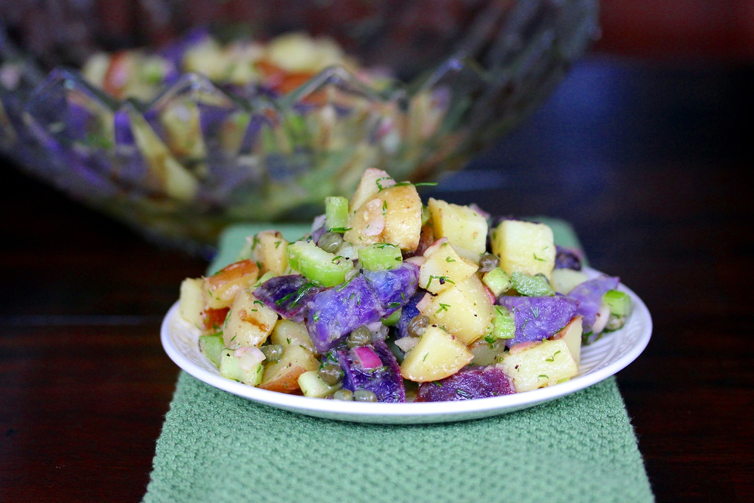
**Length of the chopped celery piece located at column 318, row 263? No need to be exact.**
2 cm.

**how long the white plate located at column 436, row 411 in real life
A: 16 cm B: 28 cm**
A

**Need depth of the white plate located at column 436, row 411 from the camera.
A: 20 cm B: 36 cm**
B

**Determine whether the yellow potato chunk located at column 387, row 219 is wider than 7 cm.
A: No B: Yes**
A

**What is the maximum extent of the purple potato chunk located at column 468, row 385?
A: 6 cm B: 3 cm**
B

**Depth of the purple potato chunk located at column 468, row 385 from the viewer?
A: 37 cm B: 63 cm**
A

